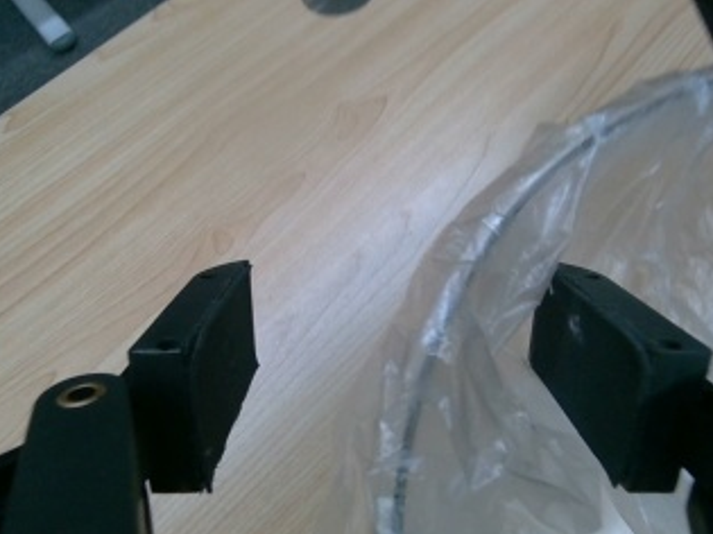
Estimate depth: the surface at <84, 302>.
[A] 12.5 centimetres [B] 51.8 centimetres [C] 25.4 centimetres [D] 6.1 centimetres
[C]

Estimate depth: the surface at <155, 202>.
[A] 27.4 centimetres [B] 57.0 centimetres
[A]

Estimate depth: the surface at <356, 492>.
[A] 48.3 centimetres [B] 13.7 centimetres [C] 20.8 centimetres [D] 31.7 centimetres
[C]

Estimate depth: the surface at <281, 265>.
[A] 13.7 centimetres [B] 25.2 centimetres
[B]

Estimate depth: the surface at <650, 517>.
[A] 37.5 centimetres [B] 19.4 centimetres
[B]

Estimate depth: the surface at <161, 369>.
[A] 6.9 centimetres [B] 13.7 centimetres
[A]

